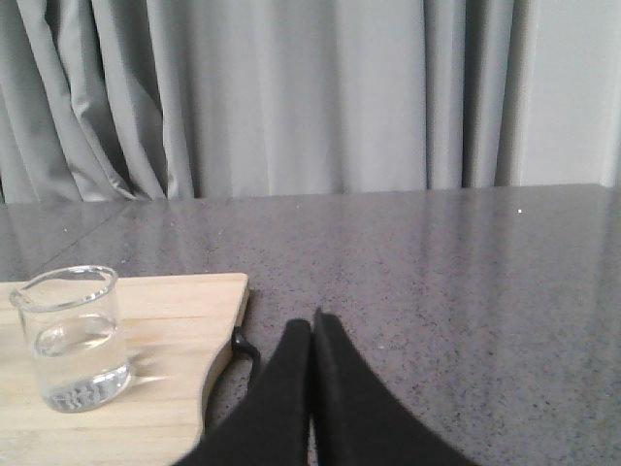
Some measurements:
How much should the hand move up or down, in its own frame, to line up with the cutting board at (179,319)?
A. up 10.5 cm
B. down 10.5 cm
B
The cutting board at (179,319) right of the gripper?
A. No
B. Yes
A
